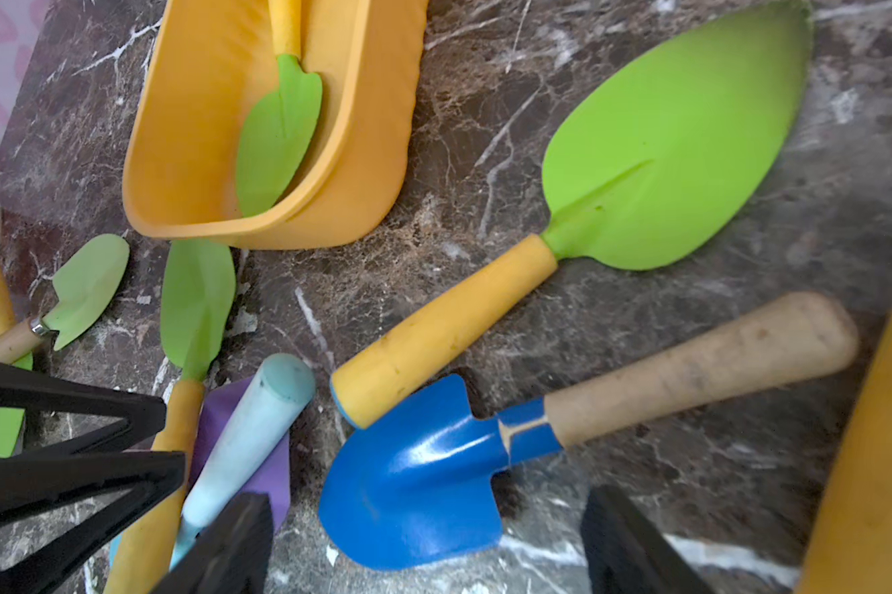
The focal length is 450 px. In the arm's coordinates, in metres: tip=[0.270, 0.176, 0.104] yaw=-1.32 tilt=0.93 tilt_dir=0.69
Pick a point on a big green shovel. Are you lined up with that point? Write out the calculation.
Big green shovel: at (679, 135)
Going straight down, the gripper lands at: (542, 484)
Gap right in the picture ≈ 0.065 m
Gap up in the picture ≈ 0.114 m
Picture right, in the arm's axes = (cos(yaw), sin(yaw)) = (cos(-1.32), sin(-1.32)) = (0.248, -0.969)
Picture up, in the arm's axes = (-sin(yaw), cos(yaw)) = (0.969, 0.248)
Move = gap right * picture right + gap up * picture up = 0.065 * (0.248, -0.969) + 0.114 * (0.969, 0.248) = (0.127, -0.035) m
New position = tip + move = (0.270, 0.176) + (0.127, -0.035) = (0.397, 0.141) m
Distance to move = sqrt(0.127^2 + (-0.035)^2) = 0.132 m
Lined up (within 0.02 m)? 0.132 >= 0.02, so no
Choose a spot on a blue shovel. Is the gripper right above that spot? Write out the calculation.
Blue shovel: at (414, 478)
Going straight down, the gripper lands at: (542, 484)
Gap right in the picture ≈ -0.049 m
Gap up in the picture ≈ 0.000 m
Picture right, in the arm's axes = (cos(yaw), sin(yaw)) = (cos(-1.32), sin(-1.32)) = (0.248, -0.969)
Picture up, in the arm's axes = (-sin(yaw), cos(yaw)) = (0.969, 0.248)
Move = gap right * picture right + gap up * picture up = -0.049 * (0.248, -0.969) + 0.000 * (0.969, 0.248) = (-0.012, 0.047) m
New position = tip + move = (0.270, 0.176) + (-0.012, 0.047) = (0.258, 0.223) m
Distance to move = sqrt((-0.012)^2 + 0.047^2) = 0.049 m
Lined up (within 0.02 m)? 0.049 >= 0.02, so no
